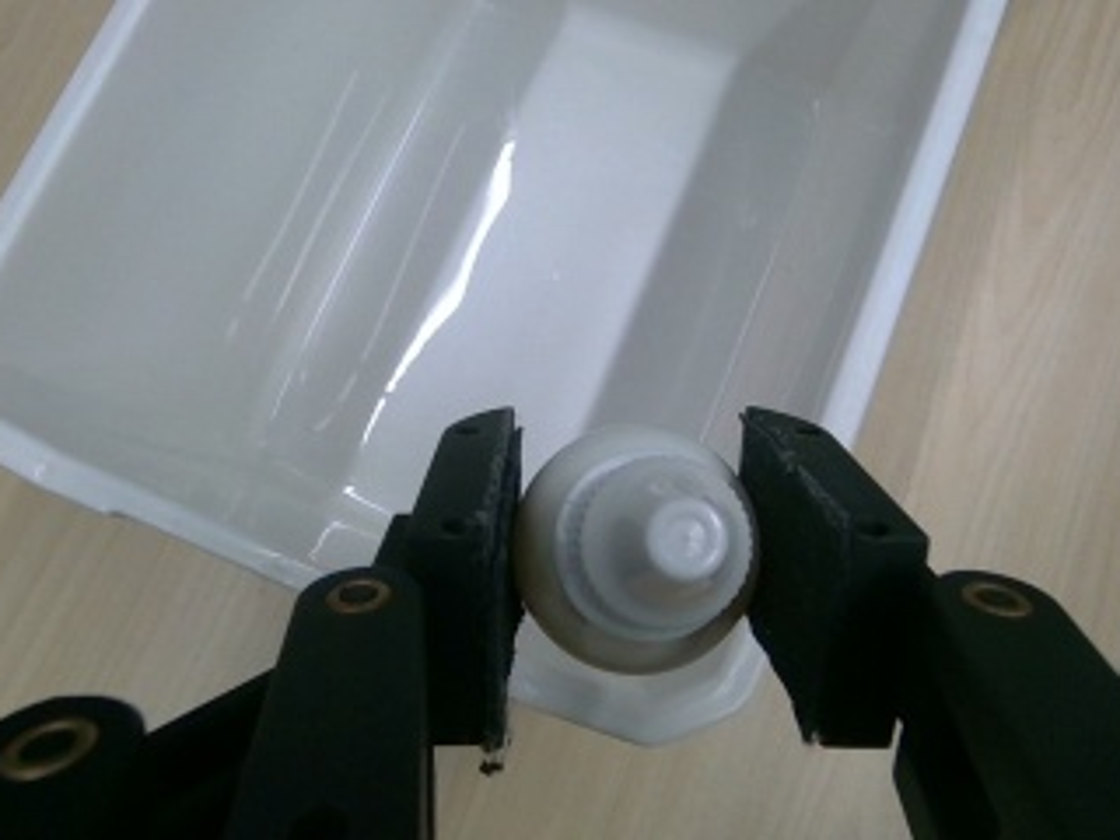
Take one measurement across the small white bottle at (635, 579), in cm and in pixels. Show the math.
Physical size ≈ 2.8 cm
Edges: (635, 428), (635, 673)
Size in the image = 673 - 428 = 245 px
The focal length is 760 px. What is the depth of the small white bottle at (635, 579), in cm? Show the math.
Depth = focal length × physical size / size in the image = 760 × 2.8 / 245 = 8.7 cm
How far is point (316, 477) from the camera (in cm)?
27.8
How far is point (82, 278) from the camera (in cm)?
18.4
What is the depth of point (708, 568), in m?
0.08
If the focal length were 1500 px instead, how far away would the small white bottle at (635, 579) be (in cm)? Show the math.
Depth = focal length × physical size / size in the image = 1500 × 2.8 / 245 = 17.1 cm
